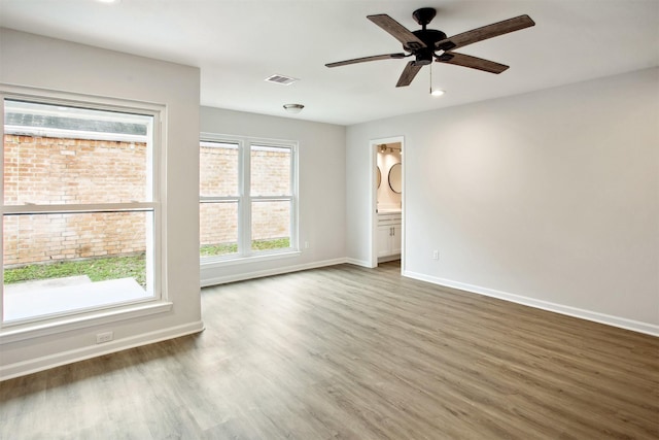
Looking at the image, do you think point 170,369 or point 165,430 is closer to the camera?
point 165,430

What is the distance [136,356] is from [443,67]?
12.4 ft

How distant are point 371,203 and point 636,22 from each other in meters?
4.28

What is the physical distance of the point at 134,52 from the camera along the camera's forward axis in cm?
311

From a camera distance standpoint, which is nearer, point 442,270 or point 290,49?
point 290,49

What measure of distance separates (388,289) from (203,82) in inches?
138

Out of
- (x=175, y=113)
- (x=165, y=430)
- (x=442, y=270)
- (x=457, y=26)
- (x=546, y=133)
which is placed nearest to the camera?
(x=165, y=430)

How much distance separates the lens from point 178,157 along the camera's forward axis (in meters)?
3.41

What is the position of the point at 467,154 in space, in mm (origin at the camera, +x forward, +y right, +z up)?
(4988, 1899, 904)

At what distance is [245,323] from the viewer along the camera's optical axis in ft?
12.5

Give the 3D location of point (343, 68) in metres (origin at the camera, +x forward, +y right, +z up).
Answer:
(3.53, 0.13, 1.47)

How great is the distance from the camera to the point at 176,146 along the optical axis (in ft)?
11.2

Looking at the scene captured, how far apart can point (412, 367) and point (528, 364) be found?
0.94m

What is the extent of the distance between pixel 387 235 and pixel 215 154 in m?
3.39

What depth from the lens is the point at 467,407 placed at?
232cm

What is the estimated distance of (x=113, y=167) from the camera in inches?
129

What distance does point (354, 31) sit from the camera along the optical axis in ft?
8.85

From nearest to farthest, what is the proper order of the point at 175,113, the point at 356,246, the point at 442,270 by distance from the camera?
1. the point at 175,113
2. the point at 442,270
3. the point at 356,246

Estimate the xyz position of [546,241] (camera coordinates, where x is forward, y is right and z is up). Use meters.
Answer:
(4.25, 2.53, -0.25)

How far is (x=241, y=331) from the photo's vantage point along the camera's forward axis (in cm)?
359

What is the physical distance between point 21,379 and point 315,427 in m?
2.24

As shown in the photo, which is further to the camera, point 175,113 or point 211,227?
point 211,227

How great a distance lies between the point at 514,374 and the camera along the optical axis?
274 cm
